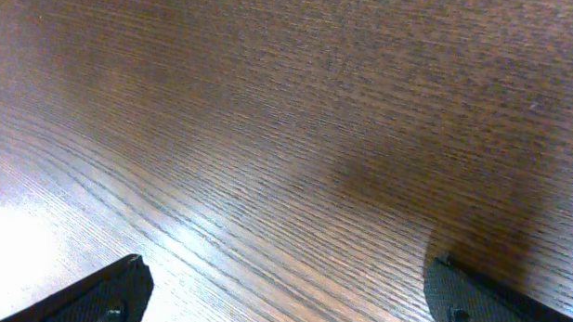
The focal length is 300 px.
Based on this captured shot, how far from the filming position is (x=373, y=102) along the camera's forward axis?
0.311 ft

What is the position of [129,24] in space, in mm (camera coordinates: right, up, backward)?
(-75, 65, -142)

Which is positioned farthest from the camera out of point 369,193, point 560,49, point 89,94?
point 89,94

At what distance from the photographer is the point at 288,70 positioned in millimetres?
107

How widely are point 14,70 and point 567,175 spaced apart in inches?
11.45

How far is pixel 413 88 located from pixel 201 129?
0.086 m

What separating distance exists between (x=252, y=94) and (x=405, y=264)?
0.266 ft

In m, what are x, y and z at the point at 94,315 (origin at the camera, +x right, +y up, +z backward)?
(-0.046, -0.037, -0.071)

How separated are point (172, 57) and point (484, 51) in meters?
0.117

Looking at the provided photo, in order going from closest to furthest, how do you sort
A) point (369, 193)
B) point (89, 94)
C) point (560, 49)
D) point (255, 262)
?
point (560, 49), point (369, 193), point (255, 262), point (89, 94)

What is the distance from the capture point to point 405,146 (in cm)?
9.3

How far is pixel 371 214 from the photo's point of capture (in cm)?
10.1

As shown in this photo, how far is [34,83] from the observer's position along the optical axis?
19.1 cm

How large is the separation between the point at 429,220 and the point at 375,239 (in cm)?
1.9

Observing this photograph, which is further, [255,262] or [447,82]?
[255,262]

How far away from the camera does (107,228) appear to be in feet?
0.583

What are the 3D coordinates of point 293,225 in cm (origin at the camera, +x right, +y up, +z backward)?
(0.3, -2.5, -11.6)

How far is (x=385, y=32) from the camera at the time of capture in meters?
0.090

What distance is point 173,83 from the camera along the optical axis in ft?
0.440

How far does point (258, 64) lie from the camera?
112 mm

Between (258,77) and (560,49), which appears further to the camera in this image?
(258,77)

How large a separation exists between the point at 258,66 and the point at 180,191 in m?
0.070
